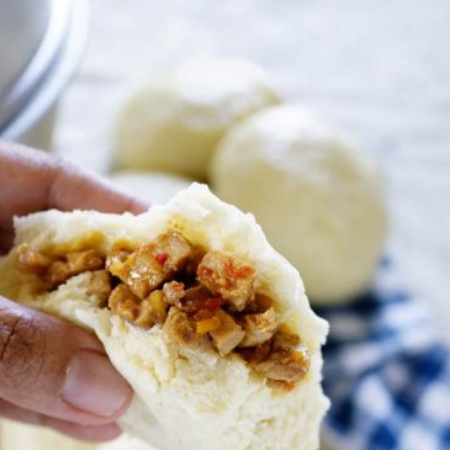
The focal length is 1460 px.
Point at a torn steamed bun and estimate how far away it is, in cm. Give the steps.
Position in the image: (186, 328)
Edge pixels: (41, 212), (317, 446)
Apparent size = √((317 − 41)² + (446 − 212)²) = 362 px
True size ≈ 7.6 cm
Distance from the camera = focal length × true size ÷ apparent size = 1460 × 7.6 ÷ 362 = 30.7 cm
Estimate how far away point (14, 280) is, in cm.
34.2
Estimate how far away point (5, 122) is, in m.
0.424
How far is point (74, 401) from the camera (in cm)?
32.1
